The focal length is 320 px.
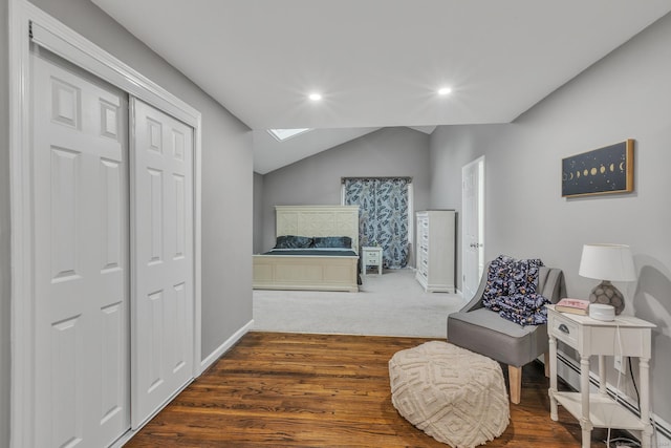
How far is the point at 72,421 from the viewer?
1.44m

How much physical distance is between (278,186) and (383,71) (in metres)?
5.79

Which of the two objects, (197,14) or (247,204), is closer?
(197,14)

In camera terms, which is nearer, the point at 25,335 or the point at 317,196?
the point at 25,335

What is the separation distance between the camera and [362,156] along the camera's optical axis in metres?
7.64

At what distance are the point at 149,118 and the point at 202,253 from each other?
3.50 ft

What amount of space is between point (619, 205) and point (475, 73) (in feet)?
4.06

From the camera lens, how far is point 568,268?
2.41 meters

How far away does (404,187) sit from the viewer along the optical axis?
7727 mm

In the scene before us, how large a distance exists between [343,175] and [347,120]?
4374 millimetres

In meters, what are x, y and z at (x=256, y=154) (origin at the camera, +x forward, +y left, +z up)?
(6.09, 1.52, 1.33)

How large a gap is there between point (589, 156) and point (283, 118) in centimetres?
253

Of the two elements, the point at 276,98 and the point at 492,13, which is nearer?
the point at 492,13

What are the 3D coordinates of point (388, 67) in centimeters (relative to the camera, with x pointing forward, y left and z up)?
(216, -36, 106)

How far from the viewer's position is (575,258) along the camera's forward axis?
234cm

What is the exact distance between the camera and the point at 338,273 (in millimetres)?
5504

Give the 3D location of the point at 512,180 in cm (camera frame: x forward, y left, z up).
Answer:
(328, -182, 44)

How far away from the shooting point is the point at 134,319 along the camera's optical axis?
5.89 feet

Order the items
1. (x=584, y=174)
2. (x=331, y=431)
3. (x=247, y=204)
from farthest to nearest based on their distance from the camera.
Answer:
(x=247, y=204)
(x=584, y=174)
(x=331, y=431)

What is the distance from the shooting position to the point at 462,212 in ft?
16.0

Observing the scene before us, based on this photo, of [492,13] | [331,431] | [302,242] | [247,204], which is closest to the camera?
[492,13]

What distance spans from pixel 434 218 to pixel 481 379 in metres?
3.82

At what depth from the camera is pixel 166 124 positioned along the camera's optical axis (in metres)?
2.07
